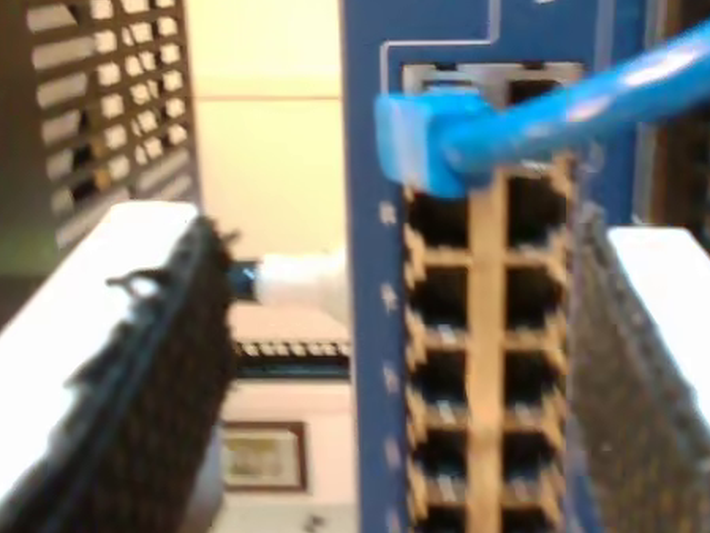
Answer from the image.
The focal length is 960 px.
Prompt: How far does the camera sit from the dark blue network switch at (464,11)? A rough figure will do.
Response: 15 cm

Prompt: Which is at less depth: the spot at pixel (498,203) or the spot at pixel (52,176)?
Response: the spot at pixel (498,203)

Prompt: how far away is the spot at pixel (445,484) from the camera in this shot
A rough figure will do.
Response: 17 cm

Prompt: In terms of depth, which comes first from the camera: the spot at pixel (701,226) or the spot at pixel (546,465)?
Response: the spot at pixel (701,226)

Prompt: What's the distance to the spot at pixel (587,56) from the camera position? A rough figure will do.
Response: 15 cm

